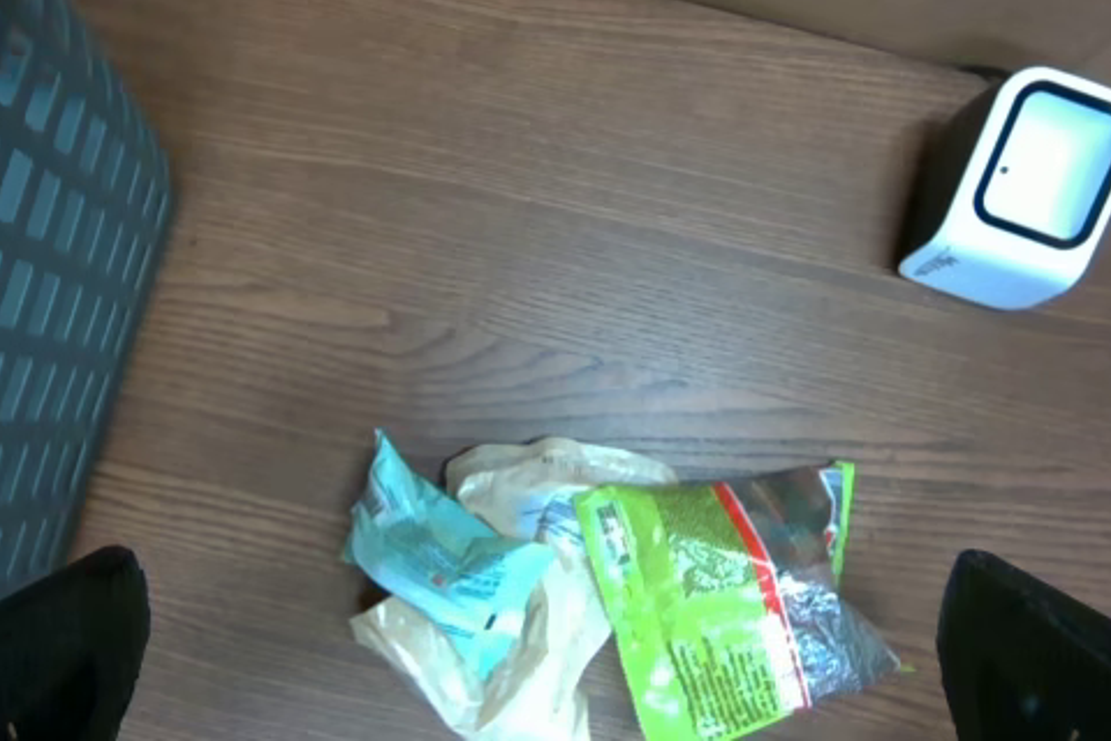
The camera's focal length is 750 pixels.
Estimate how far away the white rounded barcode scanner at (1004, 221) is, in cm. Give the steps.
Physical size ~ 13.9 cm
Edges: (970, 300), (1068, 75)
Size in the image = sqrt((1068 - 970)**2 + (300 - 75)**2) = 245 px
Depth = focal length * physical size / size in the image = 750 * 13.9 / 245 = 42.6 cm
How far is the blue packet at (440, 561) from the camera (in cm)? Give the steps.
Physical size ~ 10.4 cm
Edges: (356, 503), (522, 618)
Size in the image = sqrt((522 - 356)**2 + (618 - 503)**2) = 202 px
Depth = focal length * physical size / size in the image = 750 * 10.4 / 202 = 38.6 cm
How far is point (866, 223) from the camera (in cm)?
49.4
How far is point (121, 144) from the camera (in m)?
0.363
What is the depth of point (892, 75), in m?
0.513
